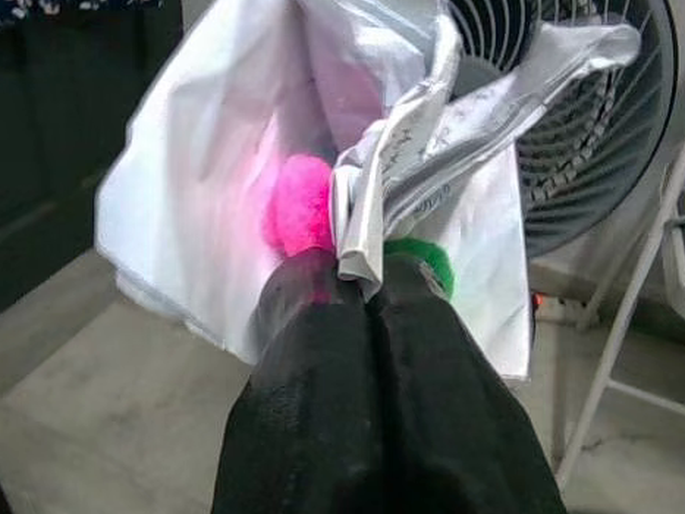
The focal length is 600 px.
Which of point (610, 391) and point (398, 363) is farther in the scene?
point (610, 391)

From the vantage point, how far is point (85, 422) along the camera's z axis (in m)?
0.918

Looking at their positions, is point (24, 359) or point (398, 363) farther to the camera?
point (24, 359)

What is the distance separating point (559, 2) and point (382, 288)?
1.227 feet

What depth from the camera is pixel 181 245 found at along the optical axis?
10.5 cm

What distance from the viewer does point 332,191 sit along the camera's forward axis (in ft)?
0.292

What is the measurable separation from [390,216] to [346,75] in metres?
0.039

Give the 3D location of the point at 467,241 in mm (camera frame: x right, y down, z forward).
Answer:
(26, -3, 129)

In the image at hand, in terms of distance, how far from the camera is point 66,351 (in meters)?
1.027

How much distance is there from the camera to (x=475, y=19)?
0.397 meters

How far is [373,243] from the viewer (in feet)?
0.264

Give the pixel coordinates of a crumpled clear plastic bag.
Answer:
(280, 125)

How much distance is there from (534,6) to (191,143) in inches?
13.55

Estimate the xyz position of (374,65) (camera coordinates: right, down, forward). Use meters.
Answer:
(0.006, -0.038, 0.119)

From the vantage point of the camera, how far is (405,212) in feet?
0.351

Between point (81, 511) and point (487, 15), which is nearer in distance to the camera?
point (487, 15)

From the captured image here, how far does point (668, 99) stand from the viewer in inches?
15.33
